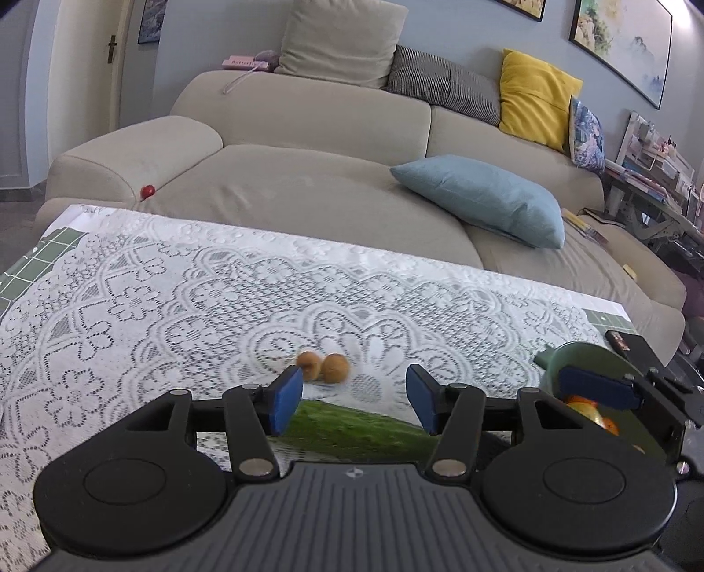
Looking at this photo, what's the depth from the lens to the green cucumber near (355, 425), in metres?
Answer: approximately 0.22 m
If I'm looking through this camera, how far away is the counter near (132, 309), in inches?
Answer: approximately 12 in
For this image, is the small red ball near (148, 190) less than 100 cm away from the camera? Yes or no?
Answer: yes
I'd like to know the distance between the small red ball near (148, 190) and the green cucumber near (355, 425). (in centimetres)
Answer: approximately 66 cm
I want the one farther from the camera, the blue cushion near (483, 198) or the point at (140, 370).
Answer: the blue cushion near (483, 198)
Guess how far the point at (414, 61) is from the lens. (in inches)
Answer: approximately 41 in
